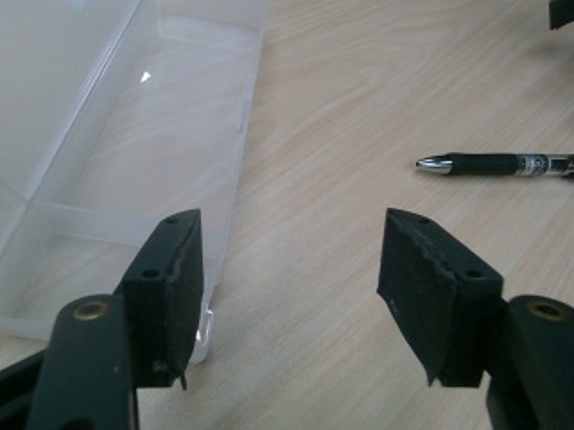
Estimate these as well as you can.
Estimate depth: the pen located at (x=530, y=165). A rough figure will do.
21 centimeters
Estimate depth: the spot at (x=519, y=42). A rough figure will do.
31 centimeters
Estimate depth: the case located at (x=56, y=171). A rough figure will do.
16 centimeters
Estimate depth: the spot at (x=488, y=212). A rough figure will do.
20 centimeters
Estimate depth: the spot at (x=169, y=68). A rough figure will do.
21 centimeters
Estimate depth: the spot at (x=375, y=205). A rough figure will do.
19 centimeters
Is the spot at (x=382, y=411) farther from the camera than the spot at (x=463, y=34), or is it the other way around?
the spot at (x=463, y=34)
